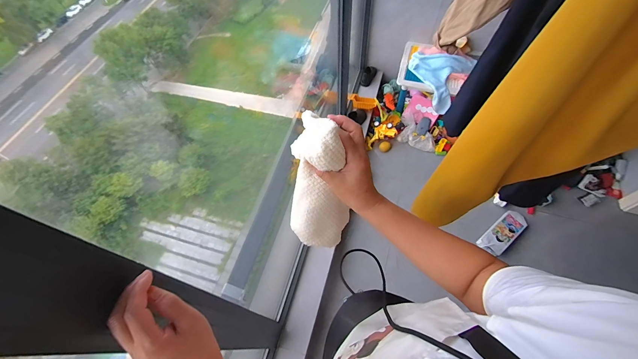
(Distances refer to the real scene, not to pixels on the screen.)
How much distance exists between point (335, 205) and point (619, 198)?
1962mm

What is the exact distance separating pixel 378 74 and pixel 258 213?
132.9 centimetres

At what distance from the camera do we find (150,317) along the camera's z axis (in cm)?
28.4

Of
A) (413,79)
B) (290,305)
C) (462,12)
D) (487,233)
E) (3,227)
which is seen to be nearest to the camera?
(3,227)

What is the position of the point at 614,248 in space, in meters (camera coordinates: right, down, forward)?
(1.584, 0.370, 1.530)

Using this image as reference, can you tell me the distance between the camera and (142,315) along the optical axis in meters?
0.28

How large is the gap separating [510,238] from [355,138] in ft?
4.73

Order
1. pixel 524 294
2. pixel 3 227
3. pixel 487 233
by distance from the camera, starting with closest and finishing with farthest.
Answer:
pixel 3 227, pixel 524 294, pixel 487 233

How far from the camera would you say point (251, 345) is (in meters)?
1.14

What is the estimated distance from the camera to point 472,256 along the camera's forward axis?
399mm

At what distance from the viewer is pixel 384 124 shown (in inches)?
71.48

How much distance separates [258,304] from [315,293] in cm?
26.4

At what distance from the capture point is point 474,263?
1.293 ft

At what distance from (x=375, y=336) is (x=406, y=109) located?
5.548 feet

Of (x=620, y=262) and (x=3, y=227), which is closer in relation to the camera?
(x=3, y=227)

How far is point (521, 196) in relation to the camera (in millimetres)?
1557

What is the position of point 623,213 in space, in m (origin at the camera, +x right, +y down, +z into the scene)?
(1.654, 0.183, 1.549)

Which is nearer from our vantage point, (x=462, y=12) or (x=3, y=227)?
(x=3, y=227)

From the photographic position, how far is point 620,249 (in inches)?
60.11

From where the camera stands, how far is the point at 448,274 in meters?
0.41

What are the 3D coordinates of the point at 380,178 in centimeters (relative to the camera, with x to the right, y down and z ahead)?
(39.7, -0.4, 184.1)

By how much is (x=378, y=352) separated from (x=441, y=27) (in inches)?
34.87

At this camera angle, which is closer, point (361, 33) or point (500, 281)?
point (500, 281)
